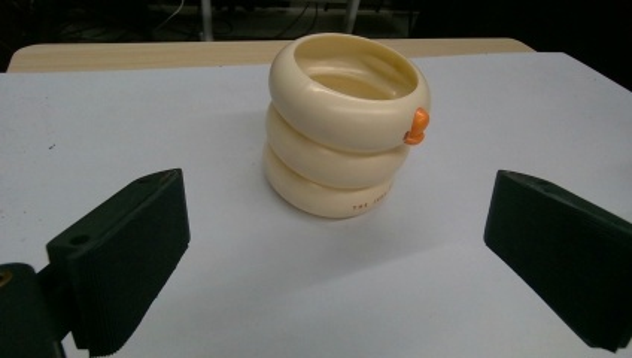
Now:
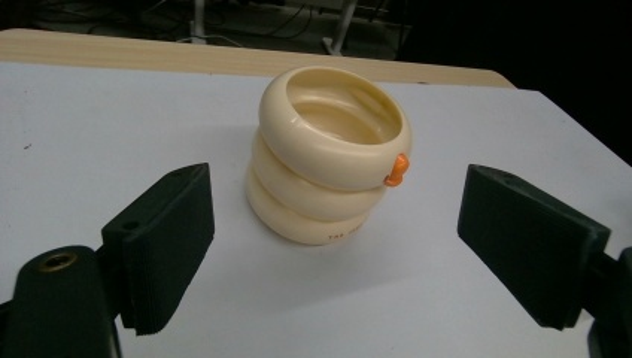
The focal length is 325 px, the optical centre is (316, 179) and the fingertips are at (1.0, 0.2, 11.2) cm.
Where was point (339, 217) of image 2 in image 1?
[361, 183]
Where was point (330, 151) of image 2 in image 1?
[344, 112]
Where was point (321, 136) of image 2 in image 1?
[333, 96]
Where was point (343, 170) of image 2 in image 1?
[360, 130]
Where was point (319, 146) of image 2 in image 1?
[333, 108]
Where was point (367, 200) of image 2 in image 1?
[389, 163]
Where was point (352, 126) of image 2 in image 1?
[366, 92]
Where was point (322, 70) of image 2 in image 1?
[329, 37]
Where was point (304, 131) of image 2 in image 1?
[316, 94]
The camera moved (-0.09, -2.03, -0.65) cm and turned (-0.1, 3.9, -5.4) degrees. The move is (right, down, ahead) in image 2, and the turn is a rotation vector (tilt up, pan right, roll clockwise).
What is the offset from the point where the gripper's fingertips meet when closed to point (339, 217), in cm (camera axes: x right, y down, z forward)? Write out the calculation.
Same point in image 1: (361, 183)
Lens distortion: small
Without the rotation = (361, 183) rotated by (0.1, -3.9, 5.4) degrees = (338, 186)
Disparity in y = 186 - 217 = -31 px
Pixels from centre = 186 - 179 = 7 px
Depth = (focal length * move down - pixels from centre * move ahead) / disparity = (325 * (-2.03) - 7 * (-0.65)) / (-31) = (-659.75 - (-4.55)) / (-31) = -655.2 / (-31) = 21.1 cm
Right of the camera = (x - centre x) * depth / focal length = (339 - 316) * 21.1 / 325 = 1.5 cm
Down from the camera = (y - centre y) * depth / focal length = (217 - 179) * 21.1 / 325 = 2.5 cm
From the fingertips = (right, down, depth) - fingertips = (1.5, 2.5, 21.1) - (1.0, 0.2, 11.2) = (0.5, 2.3, 9.9) cm
Between the fingers? no
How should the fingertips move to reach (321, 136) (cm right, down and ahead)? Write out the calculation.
Same point in image 1: (333, 96)
Lens distortion: small
Without the rotation = (333, 96) rotated by (0.1, -3.9, 5.4) degrees = (319, 96)
Disparity in y = 96 - 136 = -40 px
Pixels from centre = 96 - 179 = -83 px
Depth = (focal length * move down - pixels from centre * move ahead) / disparity = (325 * (-2.03) - (-83) * (-0.65)) / (-40) = (-659.75 - 53.95) / (-40) = -713.7 / (-40) = 17.8 cm
Right of the camera = (x - centre x) * depth / focal length = (321 - 316) * 17.8 / 325 = 0.3 cm
Down from the camera = (y - centre y) * depth / focal length = (136 - 179) * 17.8 / 325 = -2.4 cm
From the fingertips = (right, down, depth) - fingertips = (0.3, -2.4, 17.8) - (1.0, 0.2, 11.2) = (-0.7, -2.6, 6.6) cm
Between the fingers? no
